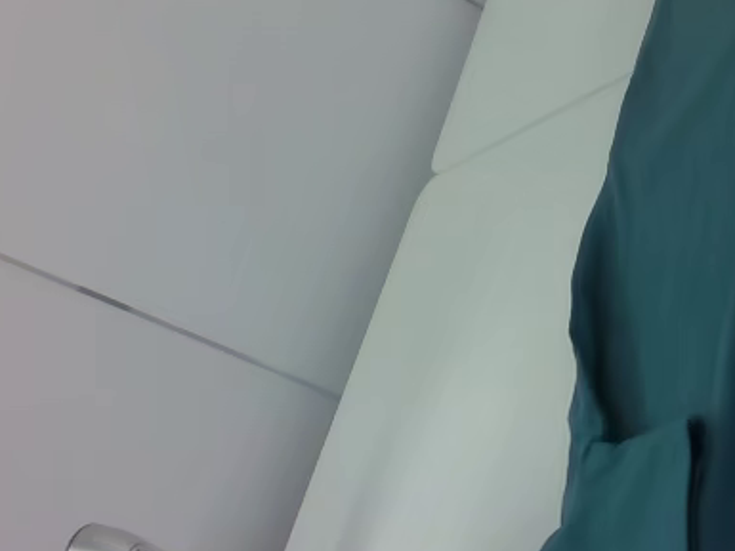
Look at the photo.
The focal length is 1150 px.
The surface at (x=138, y=163) vs the surface at (x=663, y=525): is the first one farther from the camera? Write 1 for yes and 0 for no. 1
What's the distance to the surface at (x=350, y=149) from the camera position? Roughly is fine. 109 cm
What's the depth to the surface at (x=153, y=334)? Roughly is fine. 102 cm
The surface at (x=350, y=159) — depth? Roughly is fine. 109 cm
The surface at (x=596, y=496) is how far from the camera? Roughly is fine. 53 cm
From this vantage point, how far off is the surface at (x=48, y=494)? Roughly is fine. 99 cm
